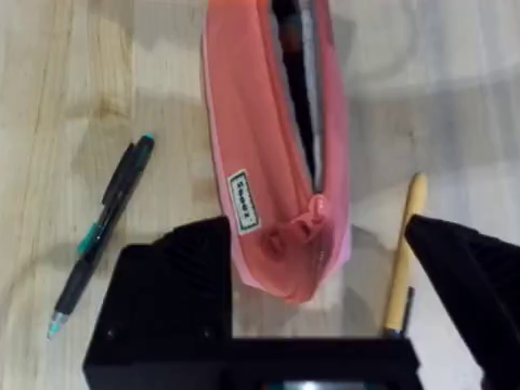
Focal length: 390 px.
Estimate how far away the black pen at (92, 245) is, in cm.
25.4
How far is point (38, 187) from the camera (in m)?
0.270
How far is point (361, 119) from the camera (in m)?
0.300
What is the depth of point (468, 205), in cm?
29.4
